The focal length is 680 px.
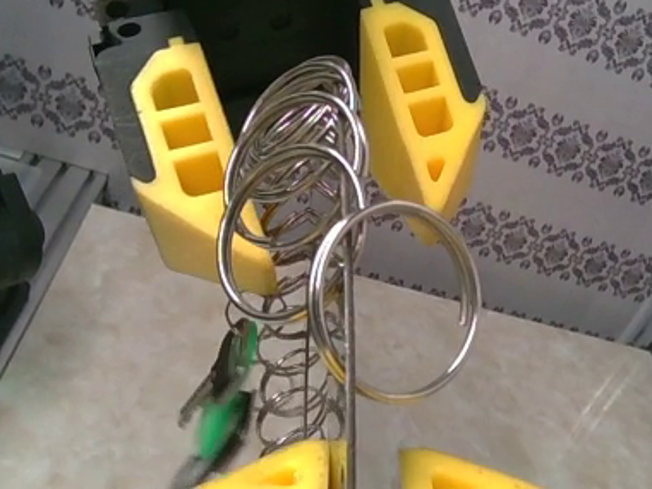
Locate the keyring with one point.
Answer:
[289, 175]

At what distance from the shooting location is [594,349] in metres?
0.818

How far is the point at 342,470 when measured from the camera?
0.271ft

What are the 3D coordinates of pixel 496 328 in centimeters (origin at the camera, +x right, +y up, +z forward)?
(19.9, -9.8, 77.9)

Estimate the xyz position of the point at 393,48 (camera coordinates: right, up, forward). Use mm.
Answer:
(19, 54, 183)

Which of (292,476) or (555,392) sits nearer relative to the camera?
(292,476)

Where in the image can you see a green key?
(215, 410)

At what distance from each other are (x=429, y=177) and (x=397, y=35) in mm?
44

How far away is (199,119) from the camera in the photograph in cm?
16.8

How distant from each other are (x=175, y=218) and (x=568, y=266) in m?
0.785

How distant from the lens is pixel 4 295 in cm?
53.1

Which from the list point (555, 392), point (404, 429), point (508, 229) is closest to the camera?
point (404, 429)

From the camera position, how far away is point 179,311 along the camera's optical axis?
0.622 m

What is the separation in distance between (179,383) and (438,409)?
0.240 meters

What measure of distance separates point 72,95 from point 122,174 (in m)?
0.100

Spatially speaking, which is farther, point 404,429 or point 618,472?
point 618,472

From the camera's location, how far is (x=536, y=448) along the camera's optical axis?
62.8 cm

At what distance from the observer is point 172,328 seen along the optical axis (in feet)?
1.969

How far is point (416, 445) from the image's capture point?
0.581 metres
